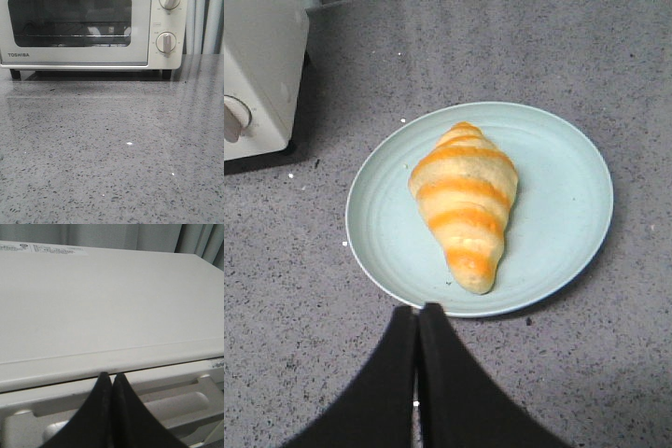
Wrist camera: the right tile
breadth of the bread at (467, 204):
7.8 cm
the pale green plate at (570, 196) distance from viewpoint:
35.5 cm
